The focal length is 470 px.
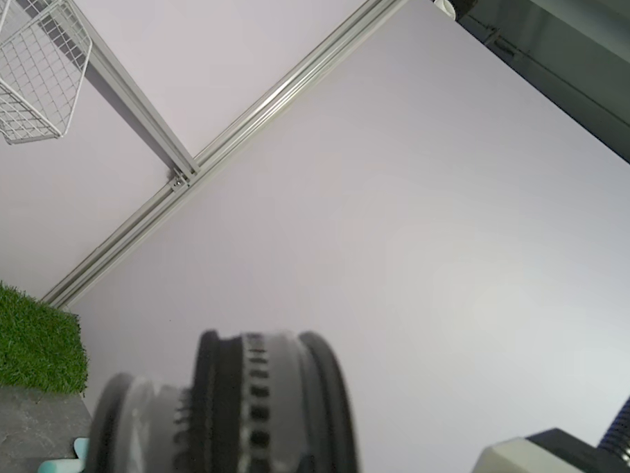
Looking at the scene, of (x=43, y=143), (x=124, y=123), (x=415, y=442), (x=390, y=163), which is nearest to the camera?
(x=43, y=143)

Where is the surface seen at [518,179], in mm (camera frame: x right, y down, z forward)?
(323, -86, 876)

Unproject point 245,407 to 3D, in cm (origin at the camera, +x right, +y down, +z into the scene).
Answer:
(-1.1, 2.4, 6.9)

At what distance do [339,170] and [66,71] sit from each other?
19.88 inches

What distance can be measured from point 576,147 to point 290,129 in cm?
47.6

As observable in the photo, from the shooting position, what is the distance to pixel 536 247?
83.9cm

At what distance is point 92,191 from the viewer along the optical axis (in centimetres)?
75.0

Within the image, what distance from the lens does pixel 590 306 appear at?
80.6cm

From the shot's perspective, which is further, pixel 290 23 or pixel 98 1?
pixel 290 23

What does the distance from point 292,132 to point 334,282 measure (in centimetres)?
29.2

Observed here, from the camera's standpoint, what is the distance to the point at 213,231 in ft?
2.91

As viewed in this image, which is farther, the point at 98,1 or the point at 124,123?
the point at 124,123

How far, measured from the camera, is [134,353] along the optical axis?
0.82 m

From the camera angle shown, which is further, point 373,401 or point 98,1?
point 373,401

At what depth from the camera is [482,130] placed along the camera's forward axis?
90.8 centimetres

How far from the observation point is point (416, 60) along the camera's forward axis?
37.78 inches

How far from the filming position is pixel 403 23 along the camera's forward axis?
3.234 feet

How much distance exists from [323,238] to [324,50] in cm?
35.0

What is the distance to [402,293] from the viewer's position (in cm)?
82.9

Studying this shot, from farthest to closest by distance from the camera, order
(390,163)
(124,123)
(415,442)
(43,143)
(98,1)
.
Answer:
1. (390,163)
2. (415,442)
3. (124,123)
4. (43,143)
5. (98,1)

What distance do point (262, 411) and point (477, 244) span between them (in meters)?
0.82

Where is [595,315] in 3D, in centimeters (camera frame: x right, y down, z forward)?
(40.3, 11.2, 80.2)

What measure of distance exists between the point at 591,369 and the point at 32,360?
2.683 feet
